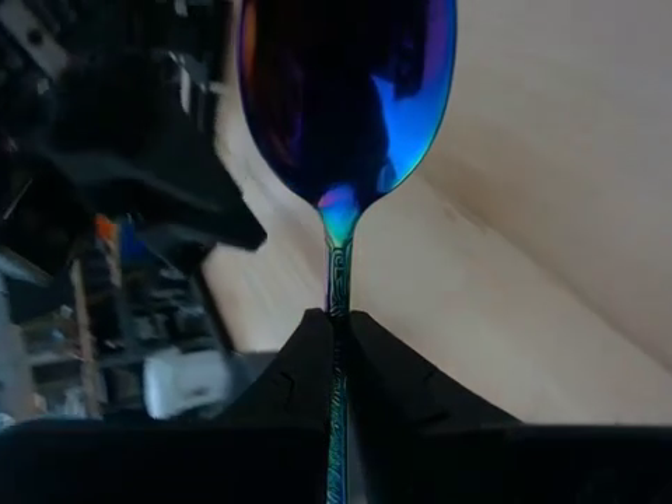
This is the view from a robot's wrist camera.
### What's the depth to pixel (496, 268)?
I'd say 24.1 cm.

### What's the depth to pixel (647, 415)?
I'd say 18.6 cm.

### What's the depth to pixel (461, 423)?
I'd say 5.8 cm.

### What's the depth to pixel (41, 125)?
I'd say 17.6 cm.

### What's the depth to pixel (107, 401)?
I'd say 352.1 cm.

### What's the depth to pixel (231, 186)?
I'd say 17.9 cm.

